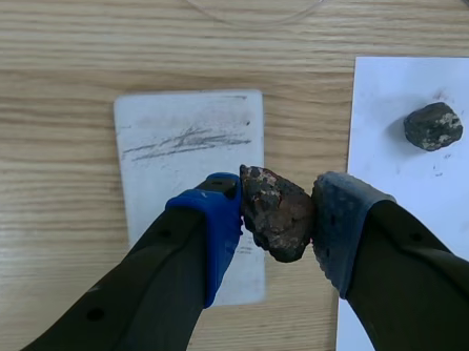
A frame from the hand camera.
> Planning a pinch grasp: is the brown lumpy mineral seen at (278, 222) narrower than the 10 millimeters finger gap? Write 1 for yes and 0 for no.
0
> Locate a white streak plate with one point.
(188, 160)
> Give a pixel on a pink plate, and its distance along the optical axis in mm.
Pink plate not found
